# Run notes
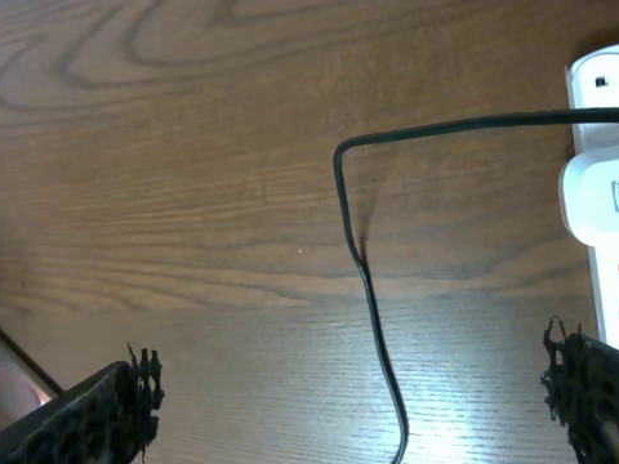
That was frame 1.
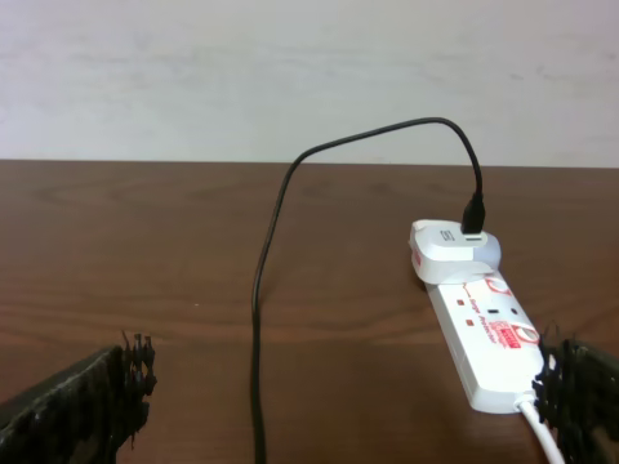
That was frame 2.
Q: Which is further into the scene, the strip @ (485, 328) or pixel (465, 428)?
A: The farther one is the strip @ (485, 328).
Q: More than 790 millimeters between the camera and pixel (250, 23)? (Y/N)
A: N
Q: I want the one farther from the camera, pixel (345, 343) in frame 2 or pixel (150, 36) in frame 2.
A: Pixel (150, 36) in frame 2 is deeper.
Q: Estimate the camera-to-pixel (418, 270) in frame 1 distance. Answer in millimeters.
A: 300 millimeters from the camera.
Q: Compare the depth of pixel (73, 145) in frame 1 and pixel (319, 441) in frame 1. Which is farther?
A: Pixel (73, 145) in frame 1 lies farther out.
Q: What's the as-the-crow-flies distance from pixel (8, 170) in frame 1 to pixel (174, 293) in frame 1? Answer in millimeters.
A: 256 millimeters or so.
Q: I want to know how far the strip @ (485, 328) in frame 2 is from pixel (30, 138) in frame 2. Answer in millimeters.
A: Best guess: 637 millimeters.
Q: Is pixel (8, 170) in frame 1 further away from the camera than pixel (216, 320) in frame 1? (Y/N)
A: Y
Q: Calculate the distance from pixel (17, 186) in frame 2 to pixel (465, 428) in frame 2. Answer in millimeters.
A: Best guess: 588 millimeters.
